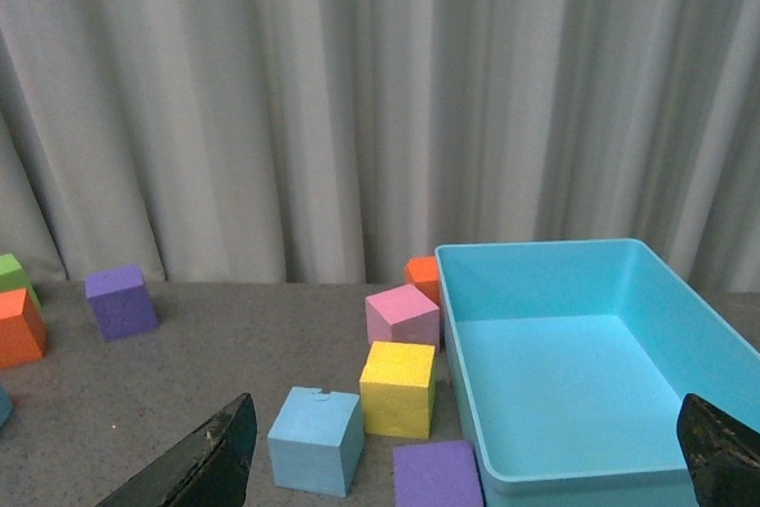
1. Tell the distance of the fingers tips to the notched blue block at (317, 439). Answer in millimeters.
320 millimetres.
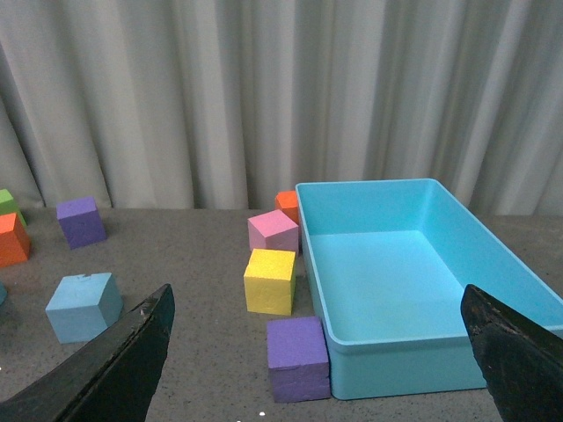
2. Tell the distance of the fingers tips to the turquoise bin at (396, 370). Answer in millimeters.
284 millimetres.
